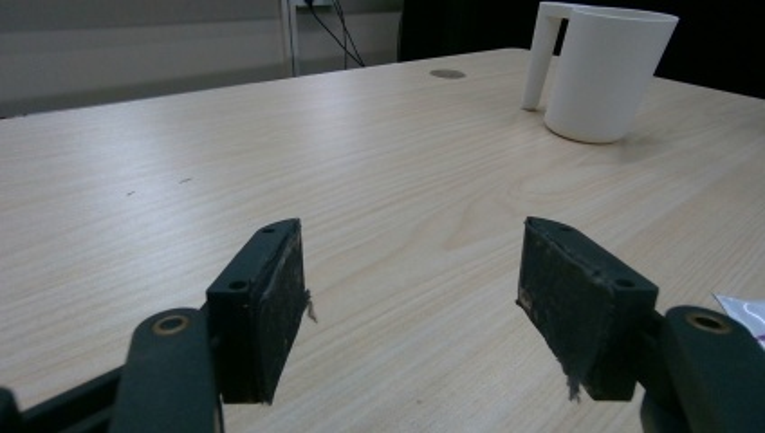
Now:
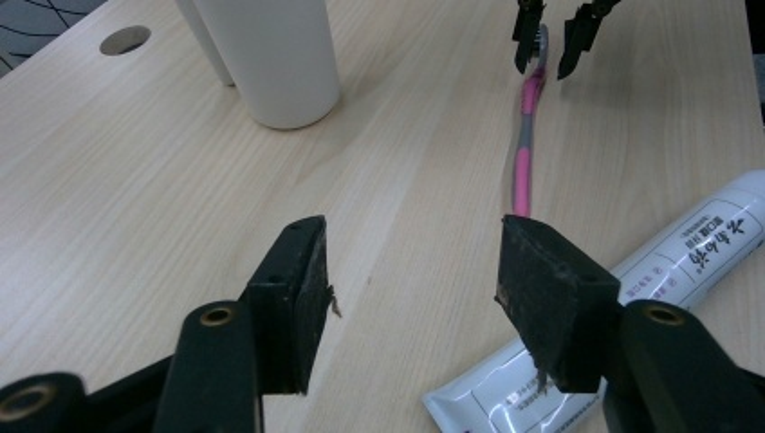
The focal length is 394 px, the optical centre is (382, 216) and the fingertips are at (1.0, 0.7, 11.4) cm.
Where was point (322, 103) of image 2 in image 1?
[611, 132]
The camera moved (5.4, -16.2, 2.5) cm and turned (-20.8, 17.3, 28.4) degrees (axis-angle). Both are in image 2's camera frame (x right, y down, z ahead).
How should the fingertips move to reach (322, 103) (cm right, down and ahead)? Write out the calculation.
Match in image 1: (611, 132)
Lens distortion: small
Without the rotation = (611, 132) rotated by (20.8, -17.3, -28.4) degrees = (397, -99)
Shift in y = -99 - 103 = -202 px
Pixels from centre = -99 - 216 = -315 px
Depth = (focal length · move down - pixels from centre · move ahead) / shift = (394 · (-16.2) - (-315) · 2.5) / (-202) = (-6382.8 - (-787.5)) / (-202) = -5595.3 / (-202) = 27.7 cm
Right of the camera = (x - centre x) · depth / focal length = (322 - 382) · 27.7 / 394 = -4.2 cm
Down from the camera = (y - centre y) · depth / focal length = (103 - 216) · 27.7 / 394 = -7.9 cm
From the fingertips = (right, down, depth) - fingertips = (-4.2, -7.9, 27.7) - (1.0, 0.7, 11.4) = (-5.2, -8.6, 16.3) cm
Between the fingers? no
